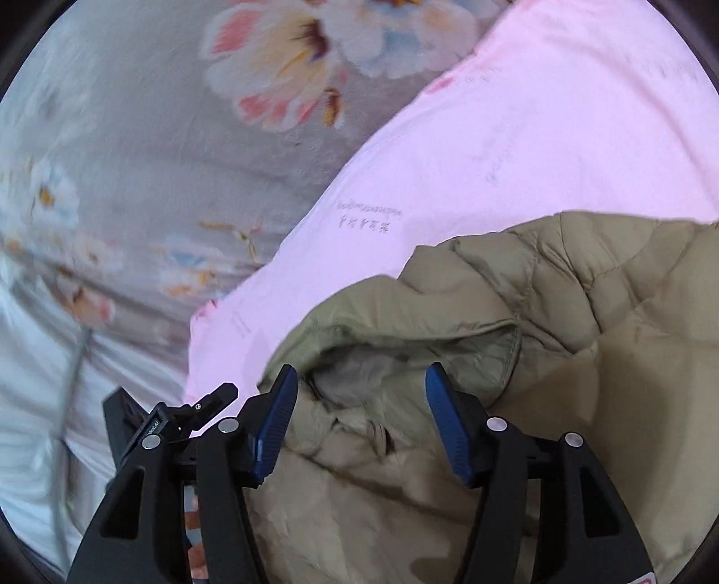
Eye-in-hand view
Prompt: Say the depth of the spot at (223, 97).
1. 238 millimeters
2. 503 millimeters
3. 1062 millimeters
Response: 1

Prompt: Estimate how far from the lens the spot at (175, 134) is.
1. 382 millimeters
2. 259 millimeters
3. 119 millimeters
4. 175 millimeters
Response: 2

Prompt: Find the depth of the spot at (392, 327).
1. 507 millimeters
2. 330 millimeters
3. 140 millimeters
4. 215 millimeters
Response: 3

Prompt: Give me the depth of the spot at (512, 93).
1. 169 millimeters
2. 115 millimeters
Response: 1

Prompt: Compute the norm of the vector from the spot at (512, 93) to the spot at (559, 201).
1. 133 millimeters
2. 557 millimeters
3. 1140 millimeters
4. 272 millimeters
Response: 1

